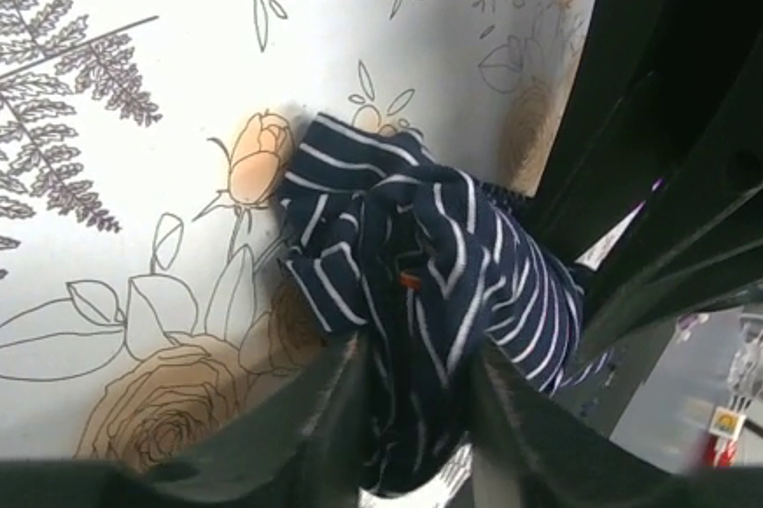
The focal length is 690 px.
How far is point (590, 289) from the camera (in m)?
0.175
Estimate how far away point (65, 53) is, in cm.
9.9
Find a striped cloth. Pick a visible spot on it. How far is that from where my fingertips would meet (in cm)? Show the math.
Where the fingertips would meet: at (415, 345), depth: about 14.9 cm
Striped cloth: at (406, 254), depth: about 13.6 cm
Ahead = object depth - fingertip depth = 13.6 - 14.9 = -1.3 cm
Right of the fingertips: about -0.2 cm
Down from the fingertips: about -1.9 cm
Total distance = sqrt(ahead^2 + right^2 + down^2) = sqrt((-1.3)^2 + (-0.2)^2 + (-1.9)^2) = 2.3 cm
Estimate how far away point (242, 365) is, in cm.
14.4
